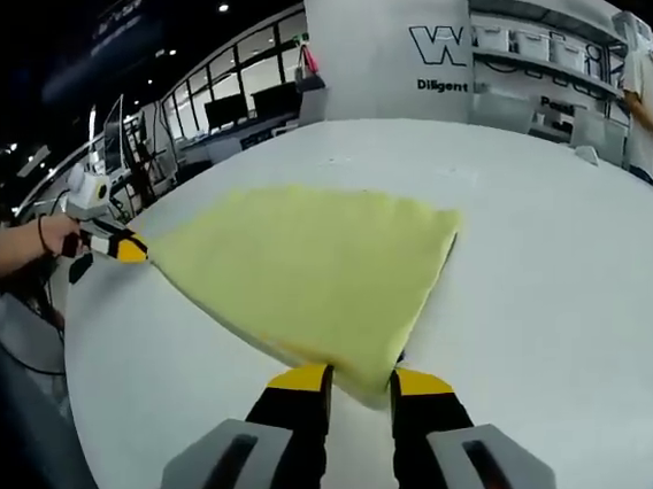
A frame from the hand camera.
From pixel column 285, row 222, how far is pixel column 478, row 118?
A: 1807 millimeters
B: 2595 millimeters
A
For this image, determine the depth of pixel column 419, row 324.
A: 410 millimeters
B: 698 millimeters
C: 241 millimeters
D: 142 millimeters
D
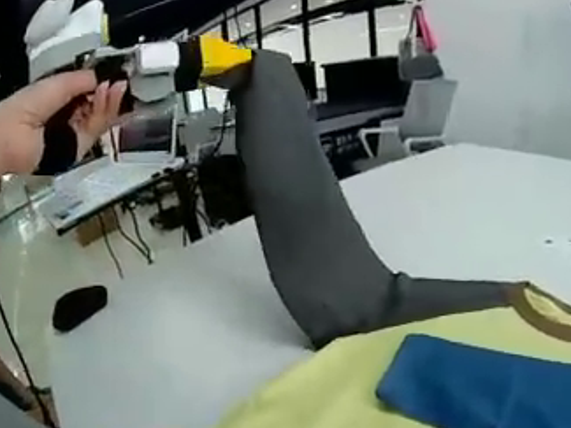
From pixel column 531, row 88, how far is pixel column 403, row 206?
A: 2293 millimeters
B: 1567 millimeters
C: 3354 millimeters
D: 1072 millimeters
A
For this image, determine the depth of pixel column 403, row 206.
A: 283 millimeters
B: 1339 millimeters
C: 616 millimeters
C
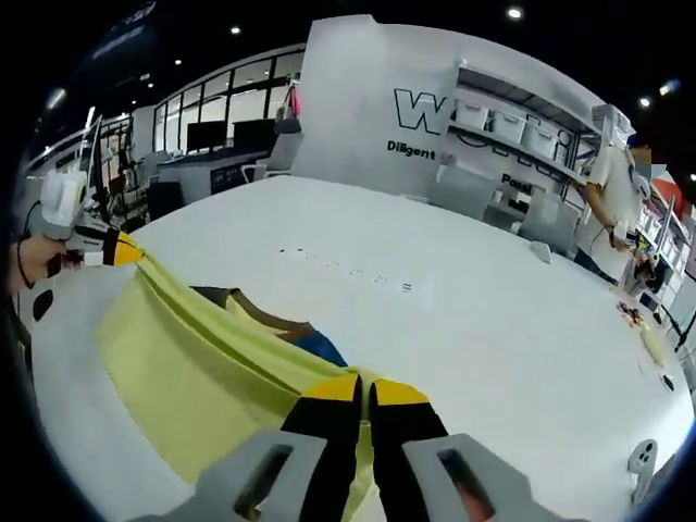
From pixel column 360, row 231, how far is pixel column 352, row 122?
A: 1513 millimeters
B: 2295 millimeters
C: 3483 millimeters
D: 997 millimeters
B
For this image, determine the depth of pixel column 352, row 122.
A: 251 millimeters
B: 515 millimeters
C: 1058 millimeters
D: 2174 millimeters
D
